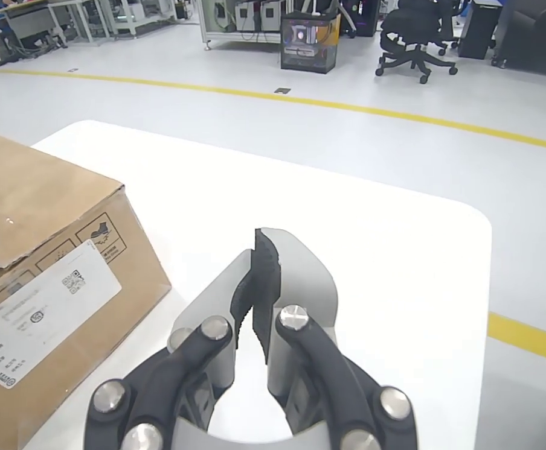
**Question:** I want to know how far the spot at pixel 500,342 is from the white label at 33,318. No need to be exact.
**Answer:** Approximately 119 cm

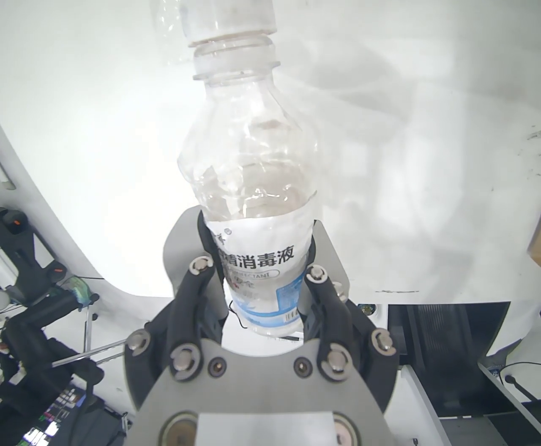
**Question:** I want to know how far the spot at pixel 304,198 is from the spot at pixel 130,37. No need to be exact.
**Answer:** Approximately 16 cm

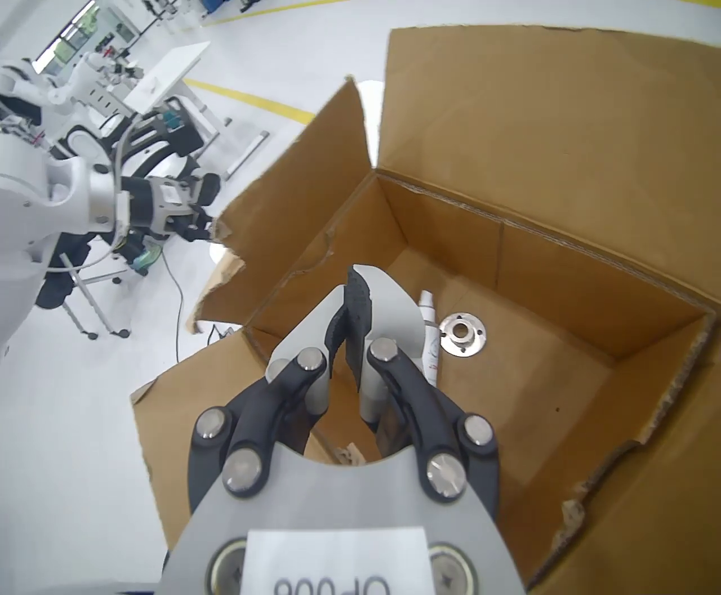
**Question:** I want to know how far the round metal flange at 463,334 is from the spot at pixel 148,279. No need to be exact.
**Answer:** Approximately 225 cm

